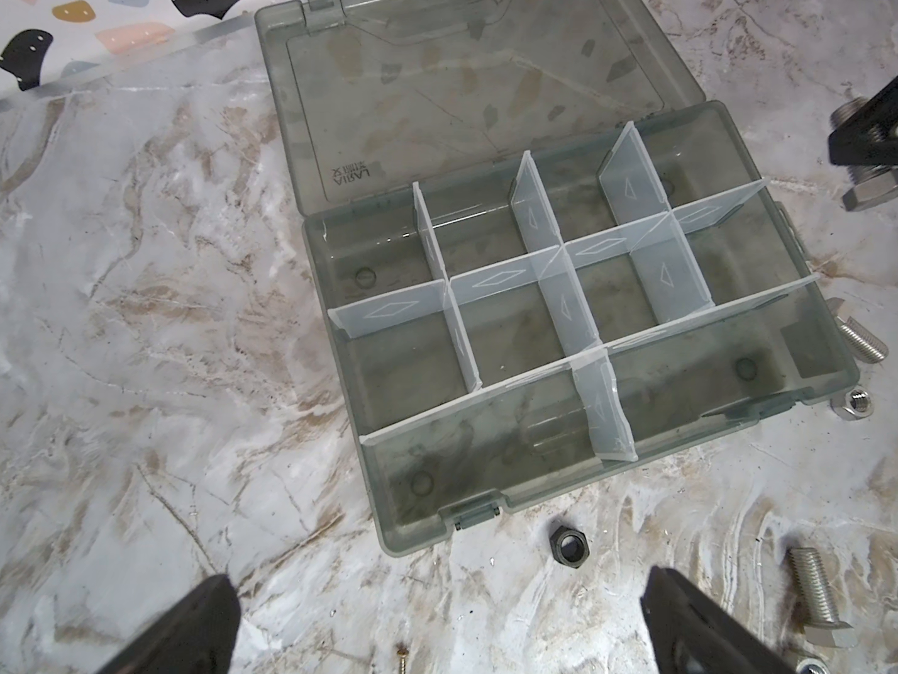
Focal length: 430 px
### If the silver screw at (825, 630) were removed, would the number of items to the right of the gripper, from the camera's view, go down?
Yes.

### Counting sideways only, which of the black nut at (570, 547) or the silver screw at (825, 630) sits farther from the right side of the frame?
The black nut.

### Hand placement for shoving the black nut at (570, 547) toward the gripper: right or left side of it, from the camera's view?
Right.

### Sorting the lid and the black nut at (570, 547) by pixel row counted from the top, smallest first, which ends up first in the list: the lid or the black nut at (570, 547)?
The lid.

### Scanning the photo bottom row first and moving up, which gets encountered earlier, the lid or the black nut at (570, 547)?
The black nut.

